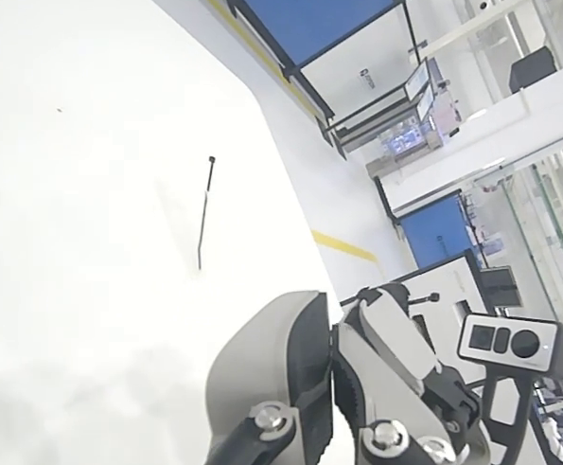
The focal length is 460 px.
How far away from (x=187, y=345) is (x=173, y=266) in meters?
0.068

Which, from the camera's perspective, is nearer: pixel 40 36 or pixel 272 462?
pixel 272 462

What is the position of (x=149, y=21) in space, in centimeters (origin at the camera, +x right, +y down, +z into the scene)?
(-13.1, -20.7, 50.8)

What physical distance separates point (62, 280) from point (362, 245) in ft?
10.948

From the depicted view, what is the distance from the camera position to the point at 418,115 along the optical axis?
12.926 ft

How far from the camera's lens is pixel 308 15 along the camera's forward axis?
286.5 cm

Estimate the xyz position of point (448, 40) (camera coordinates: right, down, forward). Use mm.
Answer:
(1575, -1740, 4279)

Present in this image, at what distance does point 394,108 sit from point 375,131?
0.857 feet

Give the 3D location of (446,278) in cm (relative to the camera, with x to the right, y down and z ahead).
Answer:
(46.3, 12.8, 115.7)

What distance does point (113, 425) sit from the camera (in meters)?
0.235

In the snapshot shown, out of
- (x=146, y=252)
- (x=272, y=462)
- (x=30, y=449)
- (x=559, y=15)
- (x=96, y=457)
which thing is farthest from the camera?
(x=559, y=15)

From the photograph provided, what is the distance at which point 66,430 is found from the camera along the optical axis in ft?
0.696

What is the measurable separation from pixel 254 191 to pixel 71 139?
264 mm

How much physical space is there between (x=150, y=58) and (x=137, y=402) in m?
0.352

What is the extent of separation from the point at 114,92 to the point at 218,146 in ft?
0.492

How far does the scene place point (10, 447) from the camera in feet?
0.618

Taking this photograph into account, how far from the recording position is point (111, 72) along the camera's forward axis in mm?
409

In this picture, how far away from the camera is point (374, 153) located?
4.832 m

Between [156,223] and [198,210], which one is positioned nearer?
[156,223]

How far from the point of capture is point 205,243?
16.31 inches

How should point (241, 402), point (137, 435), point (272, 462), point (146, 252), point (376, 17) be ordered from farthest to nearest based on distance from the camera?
1. point (376, 17)
2. point (146, 252)
3. point (137, 435)
4. point (241, 402)
5. point (272, 462)

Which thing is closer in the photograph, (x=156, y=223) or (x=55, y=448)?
(x=55, y=448)

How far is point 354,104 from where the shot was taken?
12.940 ft
